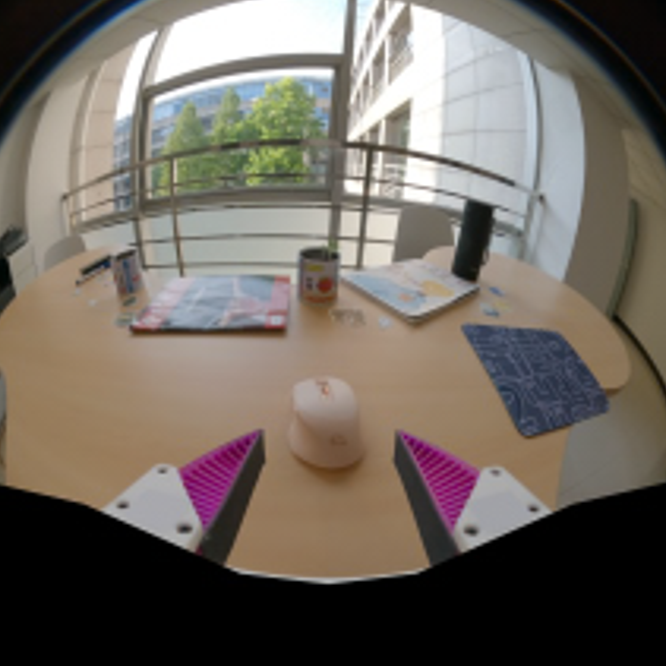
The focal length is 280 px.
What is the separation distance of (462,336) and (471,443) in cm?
22.1

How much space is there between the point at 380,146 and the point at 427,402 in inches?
62.55

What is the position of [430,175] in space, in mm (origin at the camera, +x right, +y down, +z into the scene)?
(682, -1093, 1601)

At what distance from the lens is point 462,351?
40.1 cm

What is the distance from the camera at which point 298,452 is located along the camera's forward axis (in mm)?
238

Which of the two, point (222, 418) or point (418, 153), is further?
point (418, 153)

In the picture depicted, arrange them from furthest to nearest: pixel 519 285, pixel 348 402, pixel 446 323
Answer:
pixel 519 285
pixel 446 323
pixel 348 402

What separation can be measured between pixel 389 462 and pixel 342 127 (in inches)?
69.91

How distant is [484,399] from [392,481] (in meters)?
0.177

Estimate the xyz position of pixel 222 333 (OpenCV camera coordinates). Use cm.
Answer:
(-16.8, 0.0, 39.8)

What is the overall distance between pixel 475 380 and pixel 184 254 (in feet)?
6.650

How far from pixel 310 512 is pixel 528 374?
379 mm

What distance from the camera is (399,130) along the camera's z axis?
167.0 centimetres

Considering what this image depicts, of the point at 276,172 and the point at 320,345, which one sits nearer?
the point at 320,345

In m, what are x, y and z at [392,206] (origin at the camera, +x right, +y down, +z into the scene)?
(0.399, -0.836, 1.668)

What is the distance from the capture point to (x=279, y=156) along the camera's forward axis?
145.4cm

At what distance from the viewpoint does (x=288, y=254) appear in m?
1.826

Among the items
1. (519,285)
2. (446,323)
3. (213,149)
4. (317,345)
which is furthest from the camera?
(213,149)

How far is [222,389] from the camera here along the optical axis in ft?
1.001

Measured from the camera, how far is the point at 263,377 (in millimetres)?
331

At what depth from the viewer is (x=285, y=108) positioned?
4.180 feet

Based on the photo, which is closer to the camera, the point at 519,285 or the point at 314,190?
the point at 519,285

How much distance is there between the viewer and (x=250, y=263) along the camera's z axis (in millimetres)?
1842
